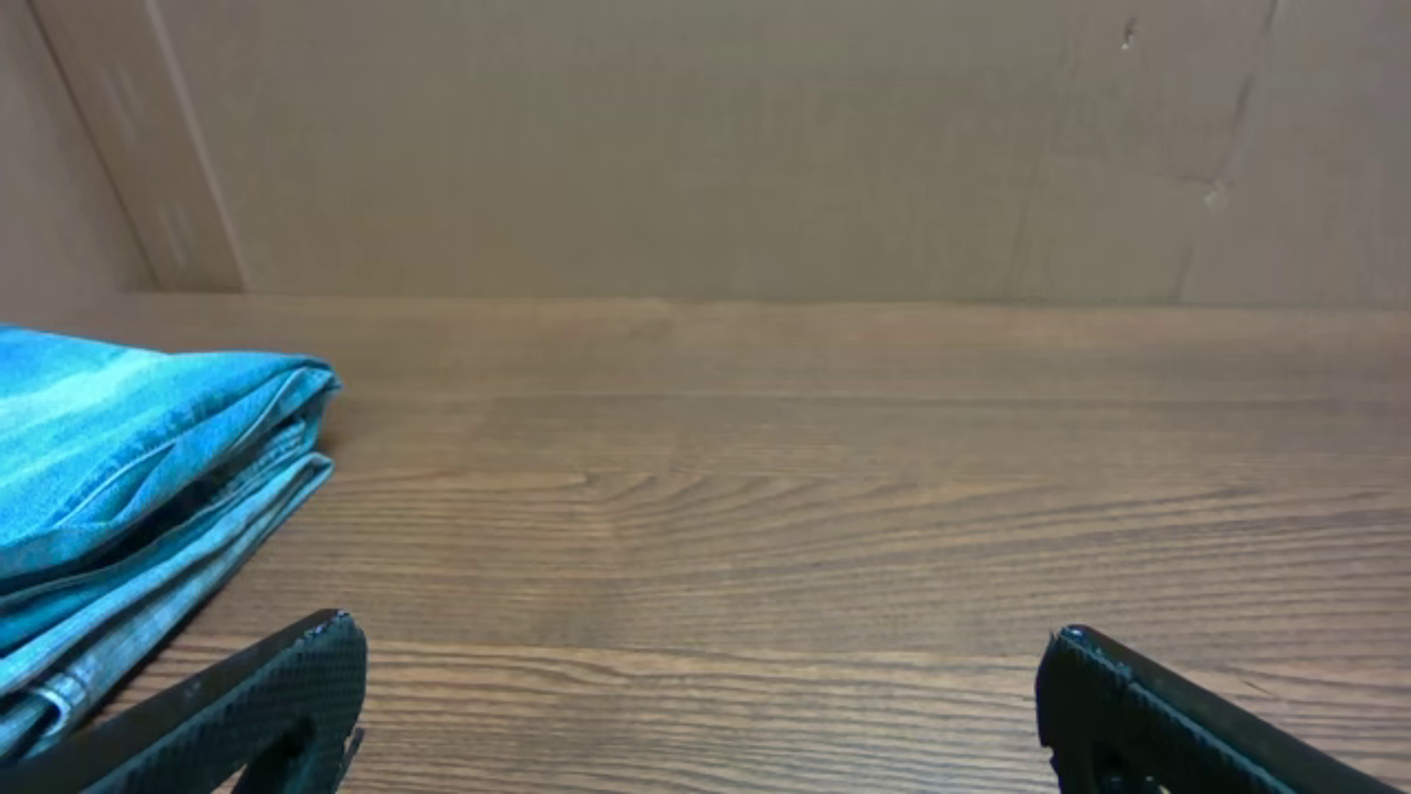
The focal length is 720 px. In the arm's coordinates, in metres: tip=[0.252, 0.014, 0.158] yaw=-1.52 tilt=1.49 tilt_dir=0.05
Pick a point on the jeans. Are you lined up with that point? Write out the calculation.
Jeans: at (159, 459)
Spot straight below the gripper: below the image
Offset right in the image ≈ -0.225 m
Offset up in the image ≈ 0.174 m
Image right, in the arm's axes = (cos(yaw), sin(yaw)) = (cos(-1.52), sin(-1.52)) = (0.051, -0.999)
Image up, in the arm's axes = (-sin(yaw), cos(yaw)) = (0.999, 0.051)
Move = offset right · image right + offset up · image up = -0.225 · (0.051, -0.999) + 0.174 · (0.999, 0.051) = (0.162, 0.234) m
New position = tip + move = (0.252, 0.014) + (0.162, 0.234) = (0.414, 0.248) m
Distance to move = √(0.162² + 0.234²) = 0.285 m
Lined up (within 0.02 m)? 0.285 ≥ 0.02, so no
